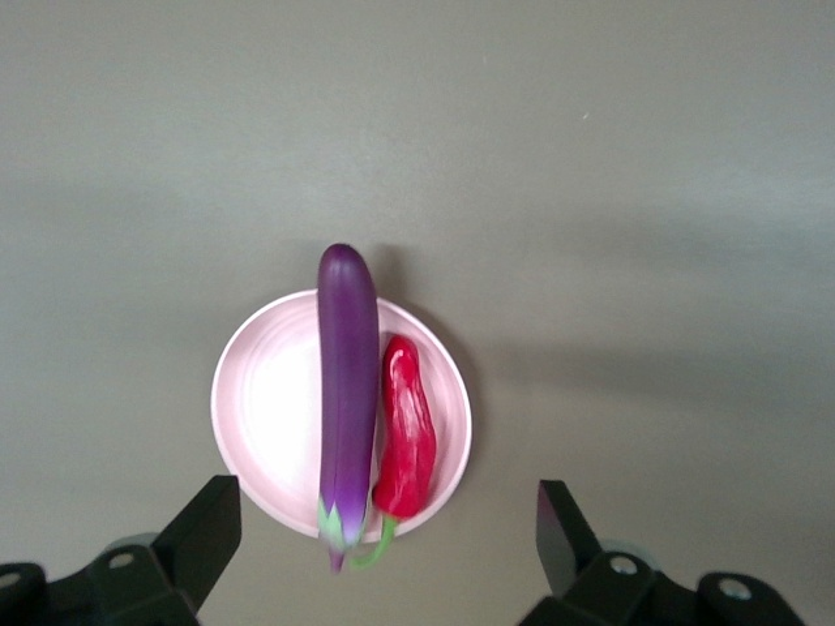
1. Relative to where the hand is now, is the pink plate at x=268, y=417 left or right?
Left
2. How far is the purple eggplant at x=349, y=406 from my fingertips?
Roughly 174 millimeters
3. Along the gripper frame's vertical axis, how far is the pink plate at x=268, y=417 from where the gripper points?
Down by 38 millimeters
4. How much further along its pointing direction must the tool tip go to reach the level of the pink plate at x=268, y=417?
Roughly 236 millimeters
